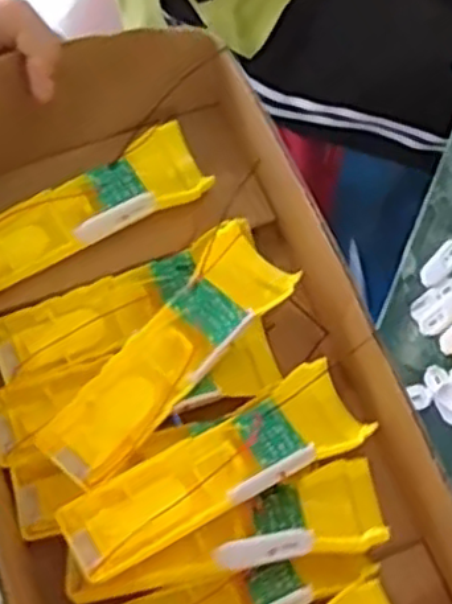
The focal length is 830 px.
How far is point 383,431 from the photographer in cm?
42.0

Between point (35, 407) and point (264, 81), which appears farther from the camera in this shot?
point (264, 81)

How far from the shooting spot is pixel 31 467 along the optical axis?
1.474ft

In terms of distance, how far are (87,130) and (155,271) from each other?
11.1 cm

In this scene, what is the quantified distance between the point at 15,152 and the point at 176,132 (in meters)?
0.10

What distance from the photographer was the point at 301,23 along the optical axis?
95.9 cm

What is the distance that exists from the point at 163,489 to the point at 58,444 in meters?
0.06

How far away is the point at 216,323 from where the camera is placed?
436mm

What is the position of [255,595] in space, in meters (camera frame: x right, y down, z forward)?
(0.015, 0.147, 0.408)

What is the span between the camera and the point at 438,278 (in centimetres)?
70.4

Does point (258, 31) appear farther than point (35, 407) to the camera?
Yes

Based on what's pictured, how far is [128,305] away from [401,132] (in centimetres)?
62.5

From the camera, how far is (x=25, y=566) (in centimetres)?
42.6

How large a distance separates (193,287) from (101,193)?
0.286ft

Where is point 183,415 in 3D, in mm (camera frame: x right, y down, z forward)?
(-24, 63, 459)

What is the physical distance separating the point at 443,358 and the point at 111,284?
1.022 feet

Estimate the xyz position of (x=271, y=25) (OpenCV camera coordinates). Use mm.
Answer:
(53, -318, 992)

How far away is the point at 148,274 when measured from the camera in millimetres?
478

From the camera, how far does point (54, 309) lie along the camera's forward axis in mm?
483

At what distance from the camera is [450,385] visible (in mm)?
663
